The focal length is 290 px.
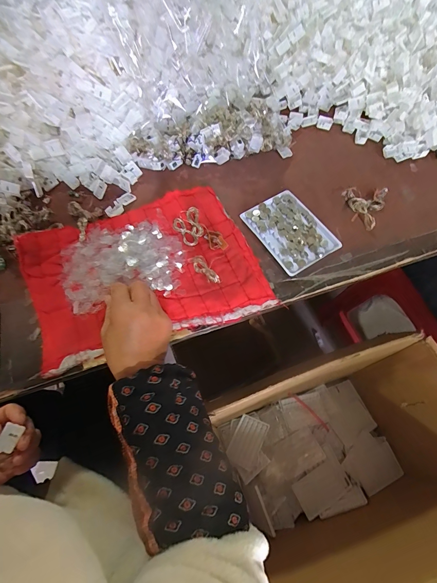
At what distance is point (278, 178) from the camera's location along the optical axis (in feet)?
1.554

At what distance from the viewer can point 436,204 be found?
441mm

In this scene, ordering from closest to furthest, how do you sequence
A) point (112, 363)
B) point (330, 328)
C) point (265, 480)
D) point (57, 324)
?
point (112, 363) < point (57, 324) < point (265, 480) < point (330, 328)

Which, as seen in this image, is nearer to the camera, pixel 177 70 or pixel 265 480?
pixel 177 70

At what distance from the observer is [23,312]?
15.77 inches

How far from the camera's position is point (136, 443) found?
0.287m

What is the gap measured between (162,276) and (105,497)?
0.305 metres

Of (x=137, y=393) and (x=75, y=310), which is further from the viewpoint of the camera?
(x=75, y=310)

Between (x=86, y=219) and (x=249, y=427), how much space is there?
27.59 inches

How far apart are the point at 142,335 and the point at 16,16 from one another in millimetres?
600

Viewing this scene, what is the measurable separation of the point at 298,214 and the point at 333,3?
17.58 inches

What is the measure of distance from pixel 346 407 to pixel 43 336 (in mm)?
858

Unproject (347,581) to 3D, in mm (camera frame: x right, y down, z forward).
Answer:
(215, 483, 477)

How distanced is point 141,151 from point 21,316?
331 millimetres

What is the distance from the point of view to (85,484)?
393 millimetres

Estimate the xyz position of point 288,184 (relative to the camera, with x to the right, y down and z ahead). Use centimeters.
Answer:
(11.5, -17.5, 47.1)

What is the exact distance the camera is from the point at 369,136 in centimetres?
51.0

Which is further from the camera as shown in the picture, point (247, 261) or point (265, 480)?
point (265, 480)

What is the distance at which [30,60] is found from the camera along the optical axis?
0.462 m

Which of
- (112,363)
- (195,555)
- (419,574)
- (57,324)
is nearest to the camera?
(195,555)

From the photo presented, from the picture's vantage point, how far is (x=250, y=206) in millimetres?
461

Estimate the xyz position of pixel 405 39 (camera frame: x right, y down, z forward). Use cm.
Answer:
(33.6, -45.3, 51.5)

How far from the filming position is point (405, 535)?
0.549 meters
